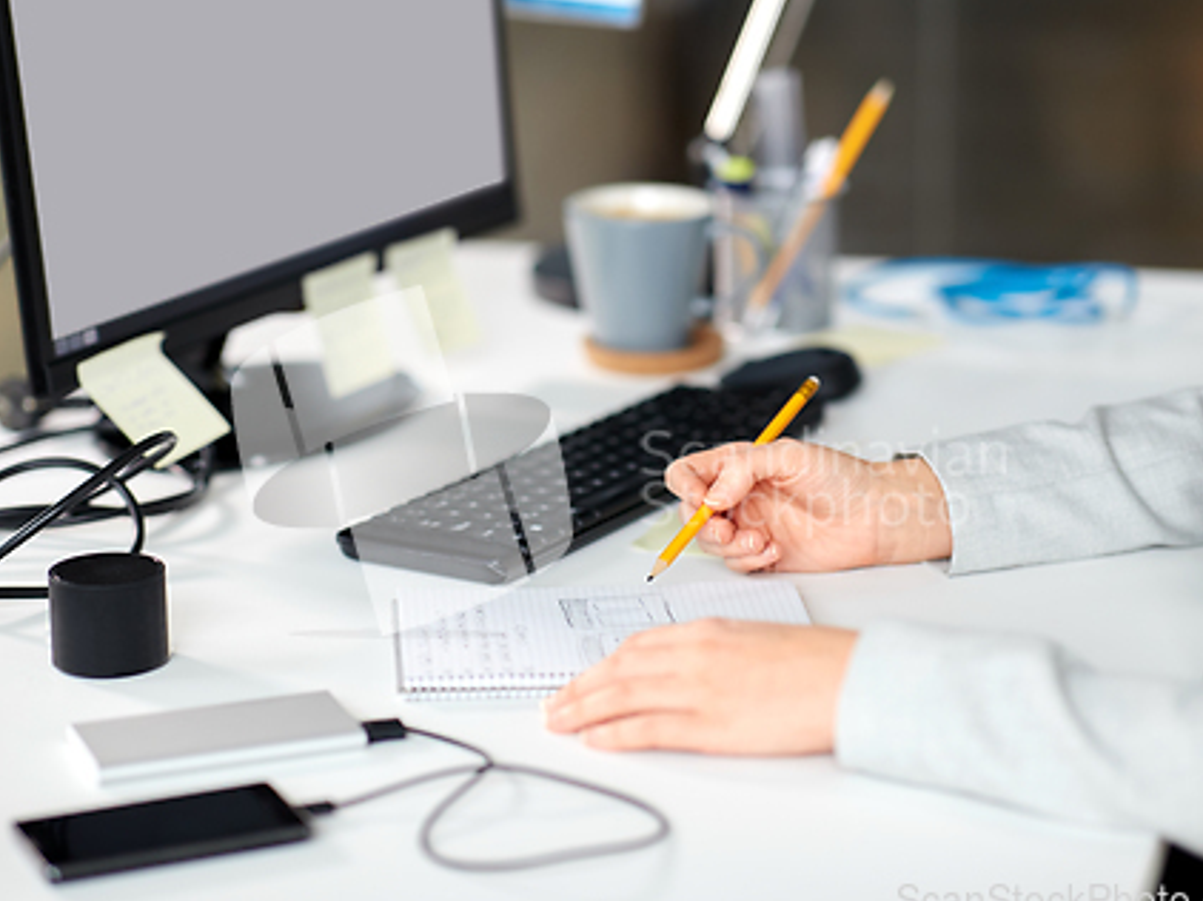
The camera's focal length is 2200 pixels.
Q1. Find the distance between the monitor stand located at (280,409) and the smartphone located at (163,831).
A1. roughly 1.1 ft

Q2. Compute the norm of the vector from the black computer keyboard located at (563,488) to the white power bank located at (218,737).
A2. roughly 1.1 ft

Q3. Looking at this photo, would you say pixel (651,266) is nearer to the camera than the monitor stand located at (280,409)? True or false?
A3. false

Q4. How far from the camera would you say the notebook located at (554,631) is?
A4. roughly 3.7 ft

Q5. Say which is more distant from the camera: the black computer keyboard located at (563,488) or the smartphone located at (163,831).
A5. the black computer keyboard

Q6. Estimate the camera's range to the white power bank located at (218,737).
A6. roughly 3.4 ft

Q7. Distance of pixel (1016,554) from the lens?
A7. roughly 4.0 ft

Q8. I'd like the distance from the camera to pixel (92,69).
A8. roughly 4.0 ft

